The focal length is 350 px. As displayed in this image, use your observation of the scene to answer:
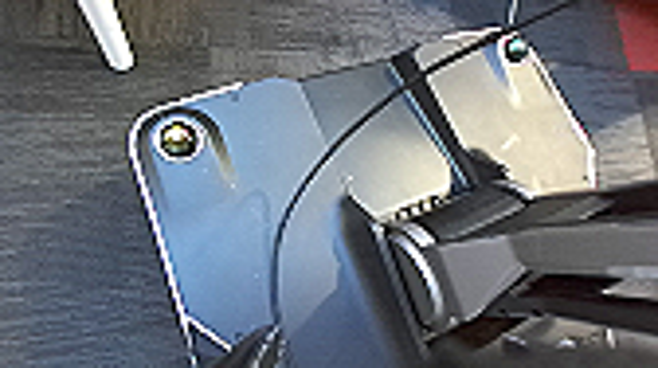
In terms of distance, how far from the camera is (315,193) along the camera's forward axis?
43.2 cm

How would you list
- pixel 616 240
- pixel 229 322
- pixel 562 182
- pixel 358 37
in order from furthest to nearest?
pixel 358 37, pixel 562 182, pixel 229 322, pixel 616 240

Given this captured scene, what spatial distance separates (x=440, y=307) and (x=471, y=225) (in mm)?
90

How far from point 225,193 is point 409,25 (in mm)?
714

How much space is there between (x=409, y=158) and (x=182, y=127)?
0.306 meters

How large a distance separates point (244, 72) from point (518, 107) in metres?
0.514

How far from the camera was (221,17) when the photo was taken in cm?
73.8

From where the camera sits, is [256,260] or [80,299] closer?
[256,260]

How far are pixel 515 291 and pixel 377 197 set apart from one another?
0.223 metres

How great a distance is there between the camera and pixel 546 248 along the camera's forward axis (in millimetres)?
249

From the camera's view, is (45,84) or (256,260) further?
(45,84)

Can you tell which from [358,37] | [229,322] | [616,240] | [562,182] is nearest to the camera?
[616,240]

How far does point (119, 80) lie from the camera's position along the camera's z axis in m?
0.651

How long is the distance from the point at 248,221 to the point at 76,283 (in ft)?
1.206

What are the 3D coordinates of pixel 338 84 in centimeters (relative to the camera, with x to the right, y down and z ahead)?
(2.2, -16.7, 53.5)

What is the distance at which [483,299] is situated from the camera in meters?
0.302

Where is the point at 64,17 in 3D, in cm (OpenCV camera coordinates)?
(-48.2, -32.8, 64.8)

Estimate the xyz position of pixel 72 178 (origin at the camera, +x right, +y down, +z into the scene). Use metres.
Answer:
(-0.428, -0.027, 0.594)

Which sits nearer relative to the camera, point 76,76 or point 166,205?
point 166,205

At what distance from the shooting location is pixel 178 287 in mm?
369

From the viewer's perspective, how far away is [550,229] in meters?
0.245

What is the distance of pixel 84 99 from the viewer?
24.65 inches

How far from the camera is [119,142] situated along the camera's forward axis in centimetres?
62.7
